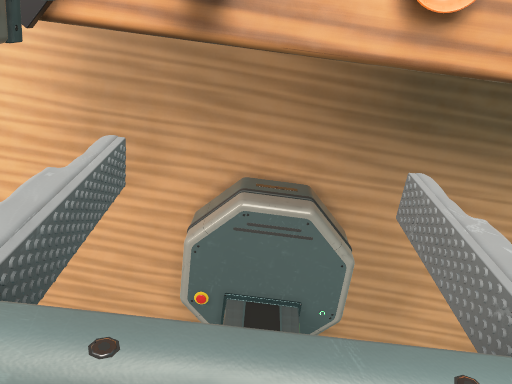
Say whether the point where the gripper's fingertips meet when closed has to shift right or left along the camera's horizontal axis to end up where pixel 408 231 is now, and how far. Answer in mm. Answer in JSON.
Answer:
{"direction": "right", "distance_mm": 62}

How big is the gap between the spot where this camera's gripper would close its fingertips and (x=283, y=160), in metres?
1.363

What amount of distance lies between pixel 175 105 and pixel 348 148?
0.608 m

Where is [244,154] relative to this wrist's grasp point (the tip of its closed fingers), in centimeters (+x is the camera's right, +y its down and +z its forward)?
(-4.4, -12.5, 135.2)

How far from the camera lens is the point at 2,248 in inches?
4.34

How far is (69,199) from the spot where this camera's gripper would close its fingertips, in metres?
0.092

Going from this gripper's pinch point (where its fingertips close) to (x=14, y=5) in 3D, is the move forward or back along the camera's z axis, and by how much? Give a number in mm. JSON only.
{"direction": "forward", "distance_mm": 134}

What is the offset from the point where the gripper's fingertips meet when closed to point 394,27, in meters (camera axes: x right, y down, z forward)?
(0.214, -0.253, 0.496)

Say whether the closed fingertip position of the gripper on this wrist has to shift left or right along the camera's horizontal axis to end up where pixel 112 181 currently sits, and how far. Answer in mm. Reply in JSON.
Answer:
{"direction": "left", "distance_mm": 64}

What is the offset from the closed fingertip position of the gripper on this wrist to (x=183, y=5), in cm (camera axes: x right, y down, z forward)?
(-11.8, -28.7, 49.4)

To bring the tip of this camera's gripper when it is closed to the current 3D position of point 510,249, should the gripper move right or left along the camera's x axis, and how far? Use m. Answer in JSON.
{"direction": "right", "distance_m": 0.078}

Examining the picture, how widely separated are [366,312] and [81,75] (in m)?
1.373

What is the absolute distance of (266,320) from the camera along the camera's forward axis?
137.4 cm

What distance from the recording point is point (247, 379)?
0.068m

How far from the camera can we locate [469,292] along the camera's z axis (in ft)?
0.461

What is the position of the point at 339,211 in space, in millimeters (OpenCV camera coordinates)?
(304, 71, 1629)

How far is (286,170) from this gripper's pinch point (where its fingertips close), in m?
1.375

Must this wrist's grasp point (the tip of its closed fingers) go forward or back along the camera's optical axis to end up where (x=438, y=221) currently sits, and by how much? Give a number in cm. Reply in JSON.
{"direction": "back", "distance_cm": 4.0}

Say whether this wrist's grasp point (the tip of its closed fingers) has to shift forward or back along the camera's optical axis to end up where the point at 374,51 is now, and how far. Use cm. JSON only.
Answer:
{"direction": "forward", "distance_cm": 51.0}
